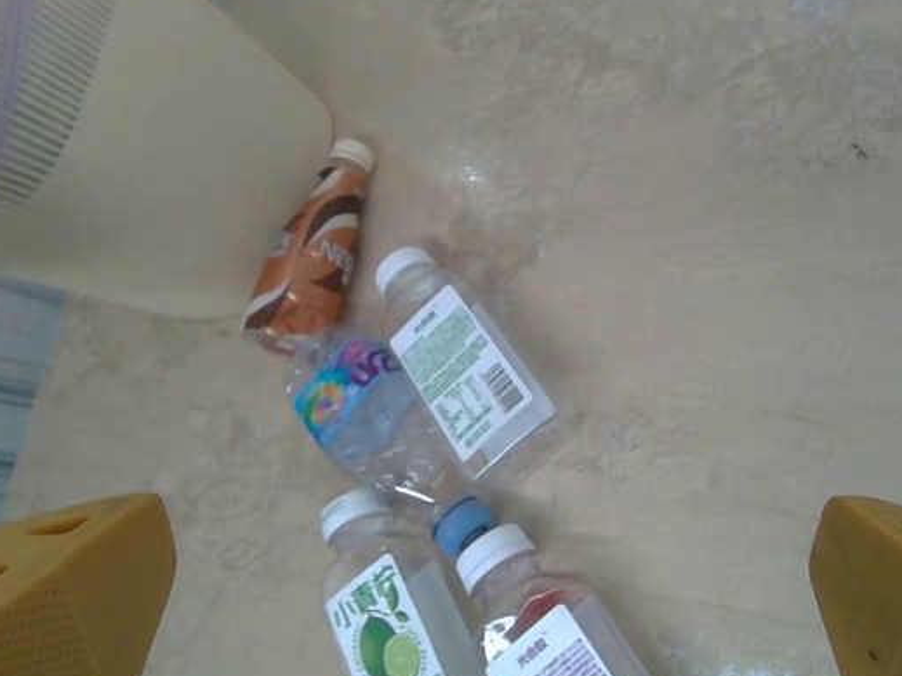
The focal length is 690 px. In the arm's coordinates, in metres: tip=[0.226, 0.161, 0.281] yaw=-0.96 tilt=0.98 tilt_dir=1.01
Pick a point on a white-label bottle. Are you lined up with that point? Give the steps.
White-label bottle: pixel (407, 649)
Where the gripper would land, going straight down: (798, 561)
Gap right in the image ≈ -0.185 m
Gap up in the image ≈ -0.041 m
Image right, in the arm's axes = (cos(yaw), sin(yaw)) = (cos(-0.96), sin(-0.96)) = (0.574, -0.819)
Image up, in the arm's axes = (-sin(yaw), cos(yaw)) = (0.819, 0.574)
Move = gap right * image right + gap up * image up = -0.185 * (0.574, -0.819) + (-0.041) * (0.819, 0.574) = (-0.140, 0.128) m
Goal = tip + move = (0.226, 0.161) + (-0.140, 0.128) = (0.086, 0.289) m
Length of the move = sqrt((-0.140)^2 + 0.128^2) = 0.190 m
Lined up (within 0.02 m)? 0.190 >= 0.02, so no
